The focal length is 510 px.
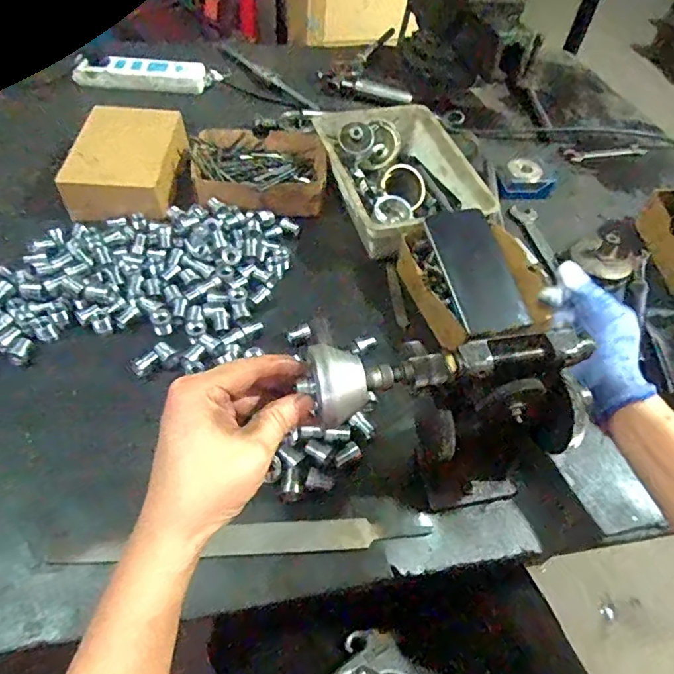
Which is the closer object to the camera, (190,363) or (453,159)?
(190,363)

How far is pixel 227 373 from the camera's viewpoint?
28.8 centimetres

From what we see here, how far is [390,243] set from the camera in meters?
0.600

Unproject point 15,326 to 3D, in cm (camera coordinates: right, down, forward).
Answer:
(-32.5, -1.1, 51.9)

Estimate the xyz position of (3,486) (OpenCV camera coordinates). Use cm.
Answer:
(-27.6, 12.4, 42.5)

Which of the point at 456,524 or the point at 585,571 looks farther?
the point at 585,571

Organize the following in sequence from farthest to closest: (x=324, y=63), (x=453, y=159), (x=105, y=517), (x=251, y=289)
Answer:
(x=324, y=63)
(x=453, y=159)
(x=251, y=289)
(x=105, y=517)

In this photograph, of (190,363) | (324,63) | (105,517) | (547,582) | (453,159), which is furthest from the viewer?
(547,582)

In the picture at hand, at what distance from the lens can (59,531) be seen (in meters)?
0.408

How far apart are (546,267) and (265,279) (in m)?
0.362

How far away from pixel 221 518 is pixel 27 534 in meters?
0.233

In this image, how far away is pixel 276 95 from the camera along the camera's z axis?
2.908ft

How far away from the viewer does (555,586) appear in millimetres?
1020

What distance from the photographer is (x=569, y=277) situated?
0.450 metres

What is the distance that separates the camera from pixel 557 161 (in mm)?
830

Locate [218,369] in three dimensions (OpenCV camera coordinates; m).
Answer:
(-0.066, 0.018, 0.286)

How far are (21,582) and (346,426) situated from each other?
280 mm

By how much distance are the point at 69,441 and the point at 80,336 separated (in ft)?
0.392

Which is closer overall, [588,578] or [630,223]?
[630,223]

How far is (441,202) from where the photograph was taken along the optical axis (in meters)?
0.680

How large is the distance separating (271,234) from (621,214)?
51.5cm

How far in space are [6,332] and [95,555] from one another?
0.251m

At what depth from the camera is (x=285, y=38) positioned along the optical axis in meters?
2.069
